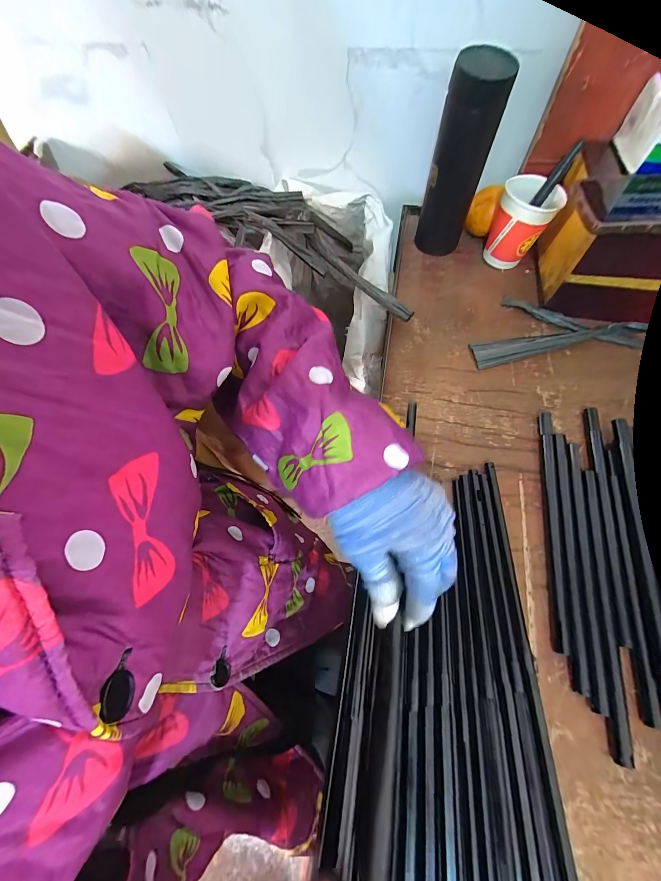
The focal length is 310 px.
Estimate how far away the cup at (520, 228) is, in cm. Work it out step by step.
Edge pixels: (557, 184), (491, 267)
True size: about 14.6 cm
Apparent size = sqrt((557 - 491)^2 + (267 - 184)^2) = 106 px
Depth = focal length * true size / apparent size = 310 * 14.6 / 106 = 42.7 cm
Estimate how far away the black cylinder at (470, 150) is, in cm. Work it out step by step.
Edge pixels: (495, 46), (422, 253)
True size: about 28.0 cm
Apparent size = sqrt((495 - 422)^2 + (253 - 46)^2) = 219 px
Depth = focal length * true size / apparent size = 310 * 28.0 / 219 = 39.6 cm
